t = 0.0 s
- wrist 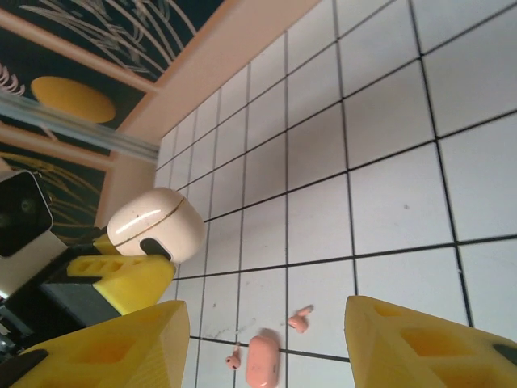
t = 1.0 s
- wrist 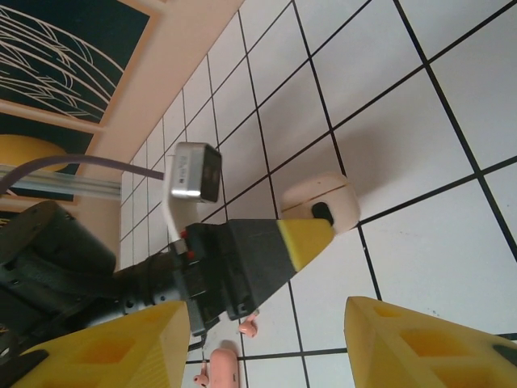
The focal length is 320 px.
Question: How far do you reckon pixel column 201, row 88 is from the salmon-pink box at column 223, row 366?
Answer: 44.6 cm

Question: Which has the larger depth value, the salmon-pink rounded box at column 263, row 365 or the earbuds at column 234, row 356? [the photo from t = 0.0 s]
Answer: the earbuds

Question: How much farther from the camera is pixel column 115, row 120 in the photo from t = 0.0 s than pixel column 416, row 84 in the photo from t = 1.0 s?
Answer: 57.6 cm

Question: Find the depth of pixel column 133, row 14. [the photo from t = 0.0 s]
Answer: 53.1 cm

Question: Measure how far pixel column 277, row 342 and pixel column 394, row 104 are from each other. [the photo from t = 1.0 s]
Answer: 26.3 cm

